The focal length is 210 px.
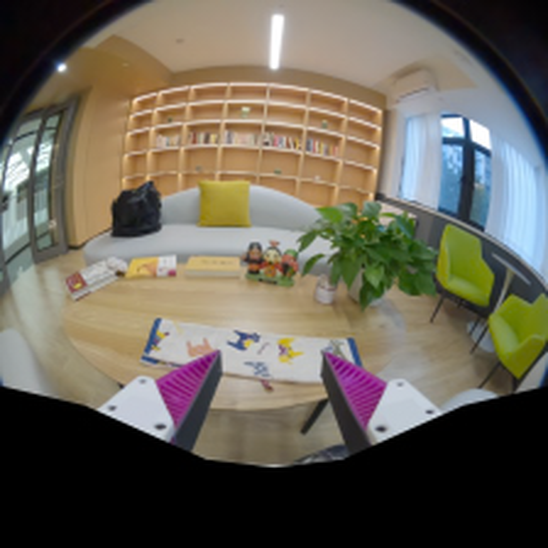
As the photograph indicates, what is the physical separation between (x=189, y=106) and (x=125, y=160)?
4.038ft

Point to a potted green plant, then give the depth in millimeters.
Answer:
[373, 248], 522 millimeters

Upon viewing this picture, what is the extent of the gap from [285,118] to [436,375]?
331.7cm

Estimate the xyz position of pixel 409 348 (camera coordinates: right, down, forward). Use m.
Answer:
(0.906, 0.504, 1.154)

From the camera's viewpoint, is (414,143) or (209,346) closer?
(209,346)

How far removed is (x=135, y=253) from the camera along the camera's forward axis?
3.258 ft

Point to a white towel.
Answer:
[226,346]

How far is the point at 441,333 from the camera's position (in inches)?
50.65

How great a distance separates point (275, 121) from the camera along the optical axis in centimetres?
244.1

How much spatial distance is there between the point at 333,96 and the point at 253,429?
3.490m

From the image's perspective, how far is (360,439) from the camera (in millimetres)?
63

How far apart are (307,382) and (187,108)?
3.234 metres

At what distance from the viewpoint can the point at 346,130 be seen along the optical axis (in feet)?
7.922

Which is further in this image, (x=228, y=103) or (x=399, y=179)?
(x=399, y=179)

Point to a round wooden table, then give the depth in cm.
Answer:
[99,338], 37.9 cm

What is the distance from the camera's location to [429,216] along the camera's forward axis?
1.797 metres

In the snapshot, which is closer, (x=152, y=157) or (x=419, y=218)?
(x=419, y=218)

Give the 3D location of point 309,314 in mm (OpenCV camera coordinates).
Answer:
(105, 122, 625)

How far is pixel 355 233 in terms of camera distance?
0.567m

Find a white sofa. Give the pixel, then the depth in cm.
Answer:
(196, 236), 130.3 cm

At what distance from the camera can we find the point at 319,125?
8.198 feet
